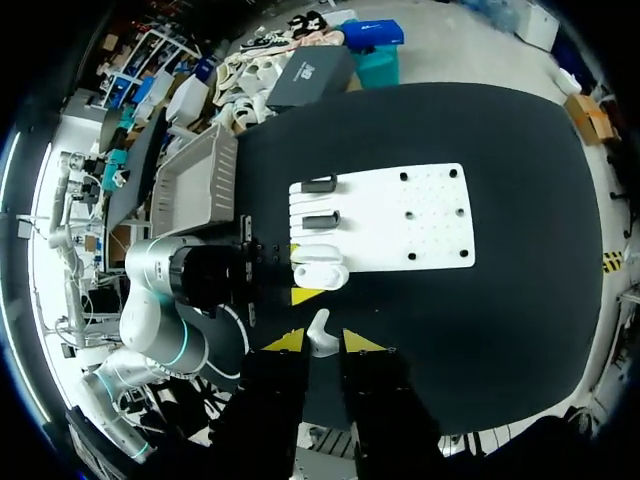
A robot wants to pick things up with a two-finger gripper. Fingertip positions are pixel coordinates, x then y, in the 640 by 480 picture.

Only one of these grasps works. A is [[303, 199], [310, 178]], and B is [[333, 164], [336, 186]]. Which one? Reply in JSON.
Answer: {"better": "A", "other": "finger_hits_object"}

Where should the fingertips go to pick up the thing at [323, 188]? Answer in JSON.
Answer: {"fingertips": [[322, 176], [323, 199]]}

